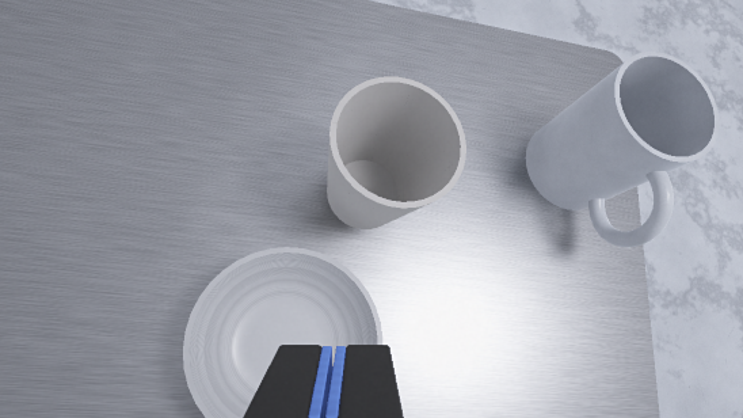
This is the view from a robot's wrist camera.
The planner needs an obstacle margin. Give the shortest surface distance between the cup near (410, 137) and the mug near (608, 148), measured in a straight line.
8.7 centimeters
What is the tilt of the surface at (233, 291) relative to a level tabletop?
50°
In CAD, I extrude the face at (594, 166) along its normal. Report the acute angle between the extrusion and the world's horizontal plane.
0°
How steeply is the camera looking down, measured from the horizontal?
69°
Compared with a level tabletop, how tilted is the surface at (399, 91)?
83°
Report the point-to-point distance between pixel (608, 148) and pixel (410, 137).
11.2 centimeters
